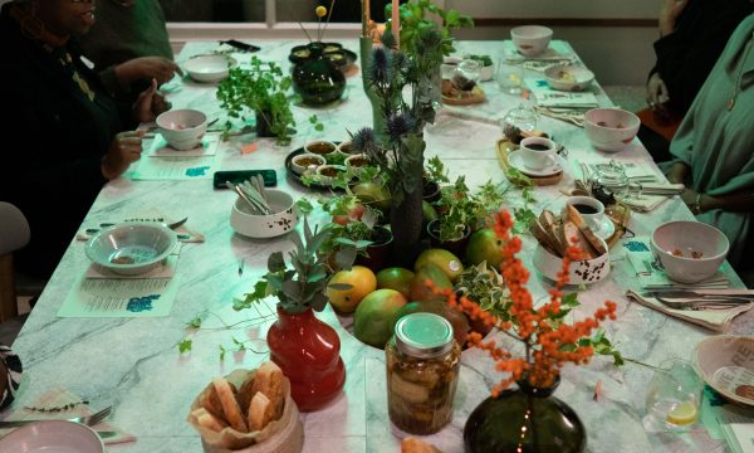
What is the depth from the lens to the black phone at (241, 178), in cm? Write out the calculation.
Edge pixels: (213, 180), (277, 178)
True size across the line of sight ≈ 17.6 cm
Apparent size = √((277 - 213)² + (180 - 178)²) = 64 px
Focal length ≈ 760 px
Distance = focal length · true size / apparent size = 760 · 17.6 / 64 = 209.0 cm
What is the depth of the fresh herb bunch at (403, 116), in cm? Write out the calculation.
Edge pixels: (421, 28), (398, 204)
True size across the line of sight ≈ 34.6 cm
Apparent size = √((421 - 398)² + (204 - 28)²) = 177 px
Distance = focal length · true size / apparent size = 760 · 34.6 / 177 = 148.6 cm
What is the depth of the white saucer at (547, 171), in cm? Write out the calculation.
Edge pixels: (507, 161), (562, 168)
True size across the line of sight ≈ 15.4 cm
Apparent size = √((562 - 507)² + (168 - 161)²) = 55 px
Distance = focal length · true size / apparent size = 760 · 15.4 / 55 = 212.8 cm
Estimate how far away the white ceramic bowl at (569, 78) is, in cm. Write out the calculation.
Edge pixels: (543, 71), (593, 80)
True size across the line of sight ≈ 17.8 cm
Apparent size = √((593 - 543)² + (80 - 71)²) = 51 px
Distance = focal length · true size / apparent size = 760 · 17.8 / 51 = 265.3 cm
